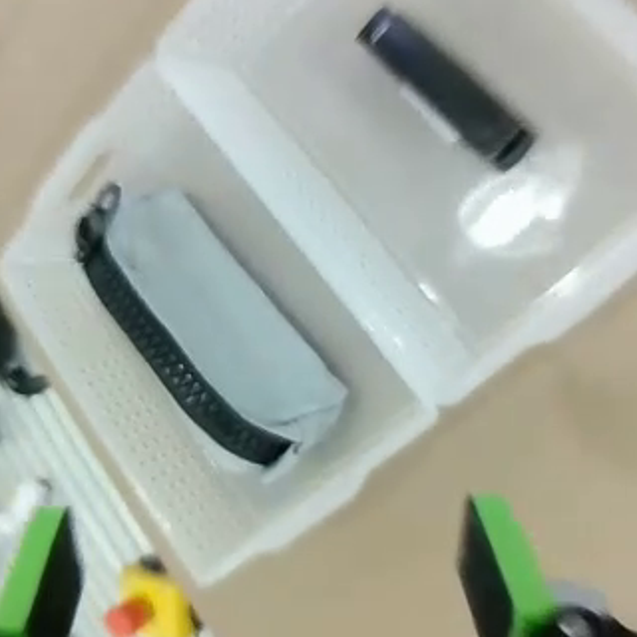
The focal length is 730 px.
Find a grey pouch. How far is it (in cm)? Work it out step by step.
Location: (204, 325)
Opposite edges: (107, 211), (304, 446)
Size in the image = √((304 - 107)² + (446 - 211)²) = 307 px
Real size ≈ 19.4 cm
Depth = focal length × real size / size in the image = 730 × 19.4 / 307 = 46.1 cm
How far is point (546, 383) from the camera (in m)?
0.41
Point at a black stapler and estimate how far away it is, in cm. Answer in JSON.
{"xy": [442, 86], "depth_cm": 38.9}
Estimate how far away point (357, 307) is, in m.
0.39
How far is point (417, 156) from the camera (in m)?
0.44
